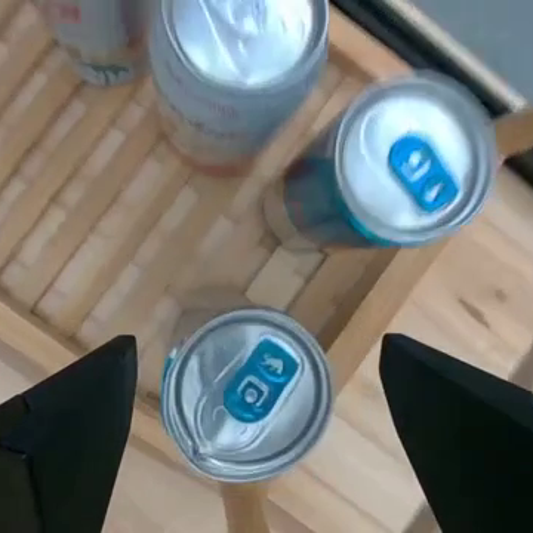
move needed by the fingertips to reach the blue-topped can at (x=412, y=163), gripper frame
I need it in centimetres.

4.9 right, then 3.4 up, then 5.6 forward

Please report the distance between the fingertips and the blue-tabbed can at (x=246, y=393). I need it in centimetres.

3.3

Is the gripper going to be short of the silver-topped can at (x=239, y=59) even after moving 4 cm in the direction it points? (Y/N)

Y.

left/right distance from the fingertips to the silver-topped can at (x=239, y=59)
I need it in centimetres.

0.4 left

